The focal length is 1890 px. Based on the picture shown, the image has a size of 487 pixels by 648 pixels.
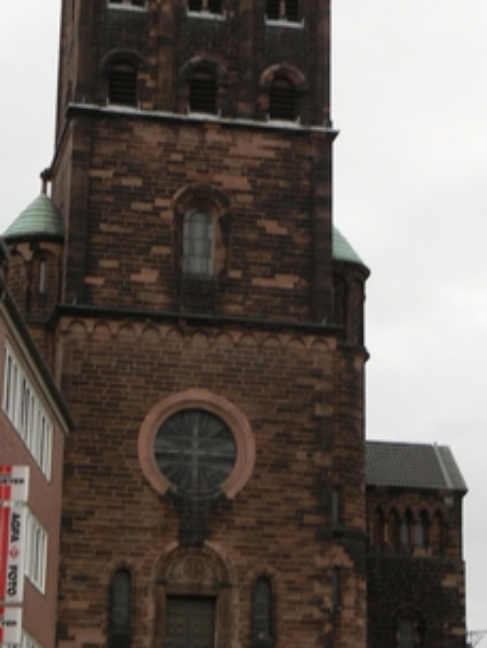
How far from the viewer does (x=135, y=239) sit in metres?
55.6

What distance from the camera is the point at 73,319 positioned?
5414cm

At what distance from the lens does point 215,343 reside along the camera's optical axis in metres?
54.8

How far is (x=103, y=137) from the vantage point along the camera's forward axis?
56469mm

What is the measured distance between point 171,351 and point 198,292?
7.18 feet

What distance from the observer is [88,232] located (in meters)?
55.4

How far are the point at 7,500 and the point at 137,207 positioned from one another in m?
25.3

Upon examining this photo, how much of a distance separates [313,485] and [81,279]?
898 centimetres

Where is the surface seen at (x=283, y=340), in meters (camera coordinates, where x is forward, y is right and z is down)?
(55.20, 1.18, 0.50)

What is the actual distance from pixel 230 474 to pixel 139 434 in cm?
286

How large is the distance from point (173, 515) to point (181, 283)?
22.7 ft

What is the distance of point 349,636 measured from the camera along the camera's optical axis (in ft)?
175

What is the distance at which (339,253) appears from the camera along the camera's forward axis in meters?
59.8

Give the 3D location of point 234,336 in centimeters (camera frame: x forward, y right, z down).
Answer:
(5497, -25, 37)

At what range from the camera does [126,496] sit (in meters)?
53.2

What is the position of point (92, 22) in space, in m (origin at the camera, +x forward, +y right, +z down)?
(57.99, -4.66, -9.32)

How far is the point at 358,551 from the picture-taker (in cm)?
5443

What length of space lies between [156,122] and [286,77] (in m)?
4.60
